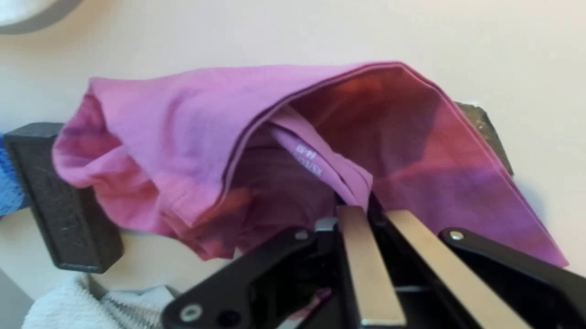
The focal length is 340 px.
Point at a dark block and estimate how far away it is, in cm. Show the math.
Pixel: (69, 201)
Edge pixels: (34, 123), (98, 273)
Size in the image = sqrt((98 - 34)**2 + (273 - 123)**2) = 163 px
Real size ~ 13.1 cm
Distance from the camera = focal length * real size / size in the image = 340 * 13.1 / 163 = 27.3 cm
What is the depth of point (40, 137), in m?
0.235
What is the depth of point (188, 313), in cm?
8.0
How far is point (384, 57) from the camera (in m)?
0.196
